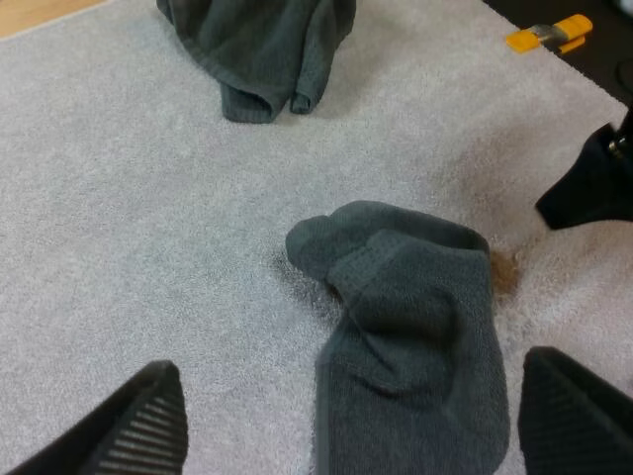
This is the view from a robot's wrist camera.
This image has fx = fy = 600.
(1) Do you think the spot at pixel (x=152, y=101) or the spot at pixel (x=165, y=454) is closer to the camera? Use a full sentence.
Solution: Comparing the spot at pixel (x=152, y=101) and the spot at pixel (x=165, y=454), the smaller distance from the camera belongs to the spot at pixel (x=165, y=454).
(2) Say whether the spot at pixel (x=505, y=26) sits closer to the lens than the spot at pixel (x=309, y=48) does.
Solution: No
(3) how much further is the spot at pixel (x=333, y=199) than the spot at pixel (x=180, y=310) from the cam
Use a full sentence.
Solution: Compared with the spot at pixel (x=180, y=310), the spot at pixel (x=333, y=199) is farther from the lens by 7.6 centimeters.
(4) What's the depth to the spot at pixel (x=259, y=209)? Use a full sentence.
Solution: The spot at pixel (x=259, y=209) has a depth from the camera of 49.0 centimeters.
